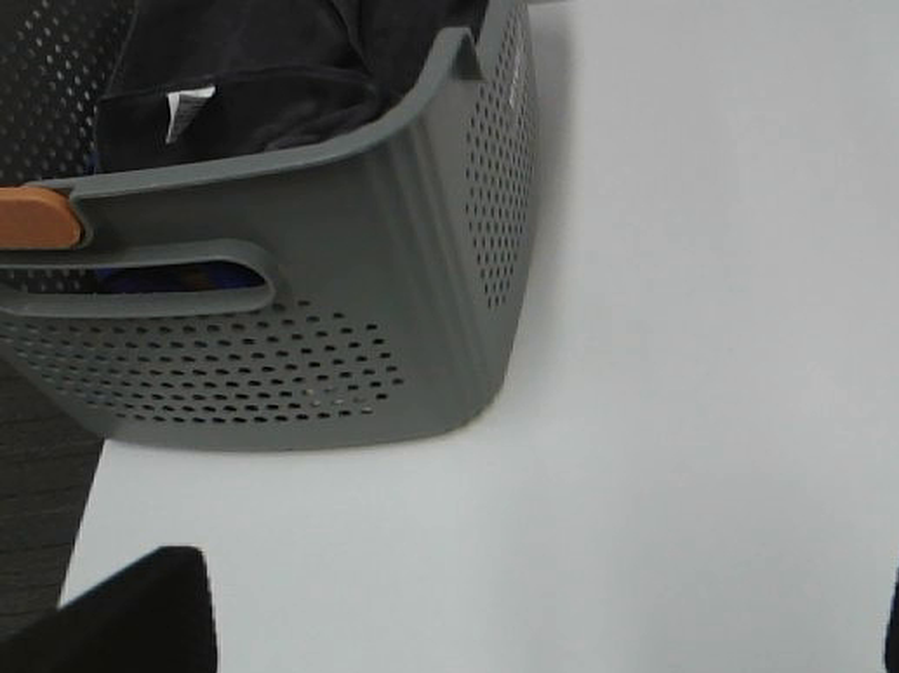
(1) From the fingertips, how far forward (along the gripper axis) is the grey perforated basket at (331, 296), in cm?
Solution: ~22.1 centimetres
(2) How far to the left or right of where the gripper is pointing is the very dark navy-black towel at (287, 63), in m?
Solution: 0.142 metres left
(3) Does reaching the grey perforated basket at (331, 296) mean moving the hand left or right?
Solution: left
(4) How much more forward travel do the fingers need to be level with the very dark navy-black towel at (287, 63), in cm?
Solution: ~41.4 centimetres
